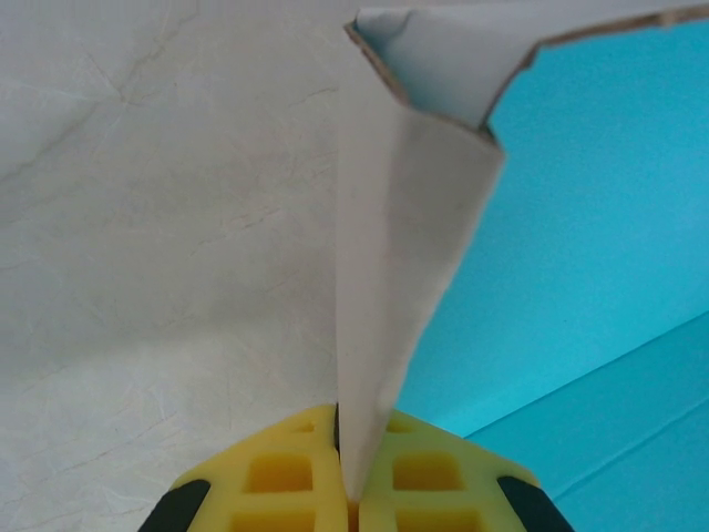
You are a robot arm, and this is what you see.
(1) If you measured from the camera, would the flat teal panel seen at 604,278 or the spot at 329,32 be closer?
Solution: The flat teal panel seen at 604,278
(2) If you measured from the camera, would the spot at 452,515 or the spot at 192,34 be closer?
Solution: The spot at 452,515
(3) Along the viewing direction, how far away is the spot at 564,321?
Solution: ~6.2 inches
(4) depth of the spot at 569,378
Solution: ~6.7 inches
